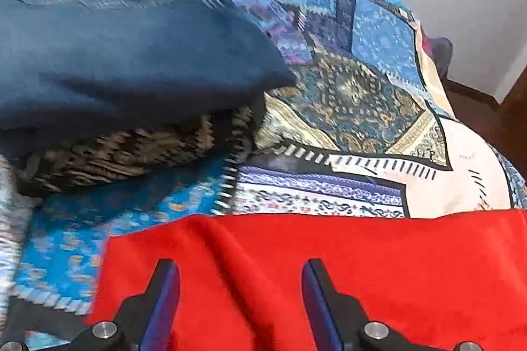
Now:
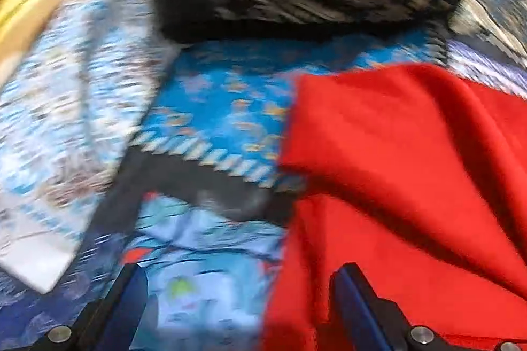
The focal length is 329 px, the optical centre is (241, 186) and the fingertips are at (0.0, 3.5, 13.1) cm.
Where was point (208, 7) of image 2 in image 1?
[40, 184]
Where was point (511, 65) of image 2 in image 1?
[307, 173]
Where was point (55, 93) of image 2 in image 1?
out of view
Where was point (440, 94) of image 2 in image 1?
[208, 238]
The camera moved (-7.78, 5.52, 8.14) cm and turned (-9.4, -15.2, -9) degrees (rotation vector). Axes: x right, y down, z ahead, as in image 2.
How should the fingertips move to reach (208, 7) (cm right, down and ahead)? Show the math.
In image 1: (40, 184)
Lens distortion: too large to triangulate
Depth ≈ 21.3 cm
Right of the camera ≈ -2.4 cm
Down from the camera ≈ -13.0 cm
From the fingertips = (right, down, depth) - fingertips = (-2.4, -13.0, 21.3) - (0.0, 3.5, 13.1) = (-2.4, -16.5, 8.2) cm
Is that point where the fingertips would close? no
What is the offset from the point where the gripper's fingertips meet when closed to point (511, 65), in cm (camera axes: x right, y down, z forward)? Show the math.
In image 1: (307, 173)
Lens distortion: too large to triangulate
Depth ≈ 18.7 cm
Right of the camera ≈ 22.2 cm
Down from the camera ≈ -9.9 cm
From the fingertips = (right, down, depth) - fingertips = (22.2, -9.9, 18.7) - (0.0, 3.5, 13.1) = (22.2, -13.4, 5.6) cm
Is that point where the fingertips would close? no
